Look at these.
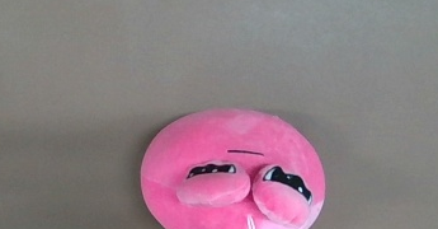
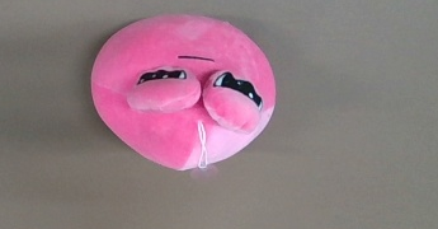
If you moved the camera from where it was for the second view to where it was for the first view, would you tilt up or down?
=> up
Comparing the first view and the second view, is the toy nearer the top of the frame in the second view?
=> yes
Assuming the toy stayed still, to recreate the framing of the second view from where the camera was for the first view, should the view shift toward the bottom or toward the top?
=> toward the bottom
